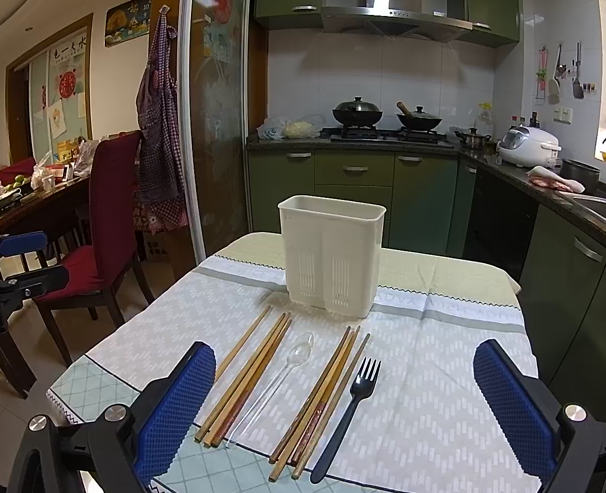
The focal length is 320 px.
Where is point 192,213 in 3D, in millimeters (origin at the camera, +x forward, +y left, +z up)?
(1230, 449, 133)

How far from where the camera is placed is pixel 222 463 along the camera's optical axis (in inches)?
9.96

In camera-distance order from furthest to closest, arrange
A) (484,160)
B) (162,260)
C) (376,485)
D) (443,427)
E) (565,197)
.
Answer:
(162,260), (484,160), (565,197), (443,427), (376,485)

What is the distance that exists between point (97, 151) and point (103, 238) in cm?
33.8

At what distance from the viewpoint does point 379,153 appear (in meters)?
1.752

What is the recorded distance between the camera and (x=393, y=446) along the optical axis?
0.261 m

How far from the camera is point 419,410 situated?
0.297 meters

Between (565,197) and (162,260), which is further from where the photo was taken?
(162,260)

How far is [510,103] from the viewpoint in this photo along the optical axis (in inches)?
66.57

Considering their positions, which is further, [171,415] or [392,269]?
[392,269]

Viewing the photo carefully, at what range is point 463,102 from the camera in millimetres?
2003

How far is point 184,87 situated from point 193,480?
1180 millimetres

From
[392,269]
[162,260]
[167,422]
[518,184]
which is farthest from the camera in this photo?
[162,260]

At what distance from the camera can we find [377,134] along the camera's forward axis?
74.94 inches

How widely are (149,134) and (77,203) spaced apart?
0.971m

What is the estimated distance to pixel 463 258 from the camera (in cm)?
165.2

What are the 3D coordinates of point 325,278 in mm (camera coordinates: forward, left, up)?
(454, -32, -45)

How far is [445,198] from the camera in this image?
5.906 ft

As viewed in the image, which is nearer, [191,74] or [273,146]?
[191,74]

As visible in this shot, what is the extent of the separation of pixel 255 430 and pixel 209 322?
20.7 cm

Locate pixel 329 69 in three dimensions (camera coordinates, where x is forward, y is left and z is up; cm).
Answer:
(204.7, -16.0, 128.1)

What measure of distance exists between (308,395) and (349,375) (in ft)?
0.188

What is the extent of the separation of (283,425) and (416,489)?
0.151 metres
